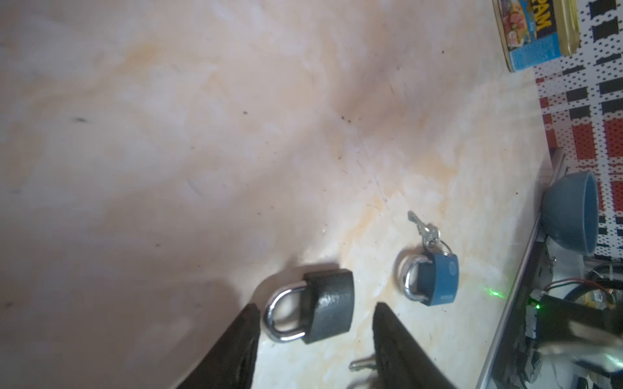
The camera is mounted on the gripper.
Q: If the end effector should aim straight at the can, what in-plane move is needed? Use a full sentence.
A: The alignment correction needed for the can in the end effector's frame is 24 cm right and 13 cm up.
Q: By how much, and which way, is the key near x=429, y=231 off to the side of the gripper? Use a full sentence.
A: Compared with the fingertips, the key near x=429, y=231 sits off to the side by 9 cm right.
Q: How much does the wrist need to advance for the fingertips to be even with the can? Use a full sentence.
A: In the pointing direction, the distance still to close between the jaws and the can is 22 cm.
Q: How far do the arm's fingertips sit from the black padlock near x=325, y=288? Use a full sentence.
A: The black padlock sits 2 cm from the gripper's fingertips.
Q: The key near x=429, y=231 — depth? Use a full sentence.
A: Measured from the camera, the key near x=429, y=231 is 18 cm away.
